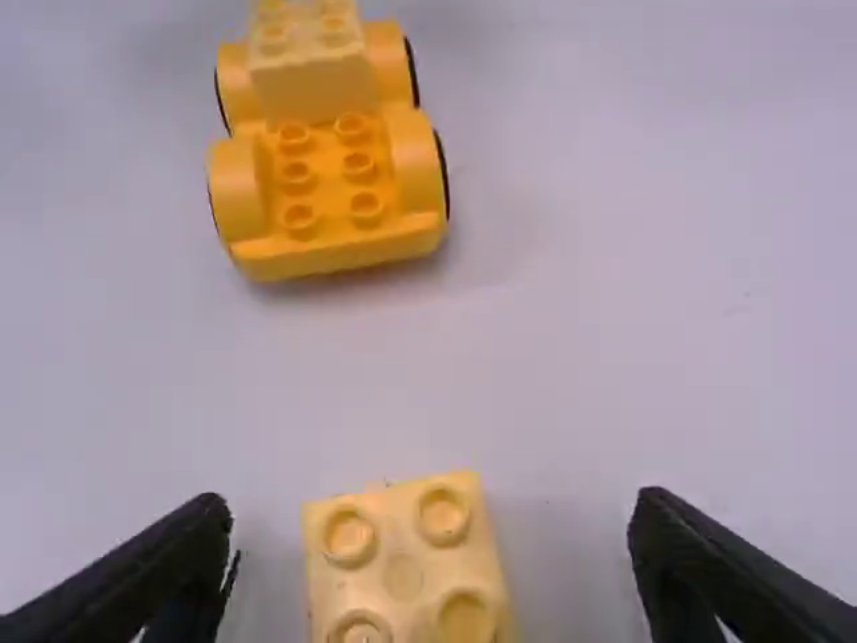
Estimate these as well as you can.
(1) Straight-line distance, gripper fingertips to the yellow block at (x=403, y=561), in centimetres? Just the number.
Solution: 1.0
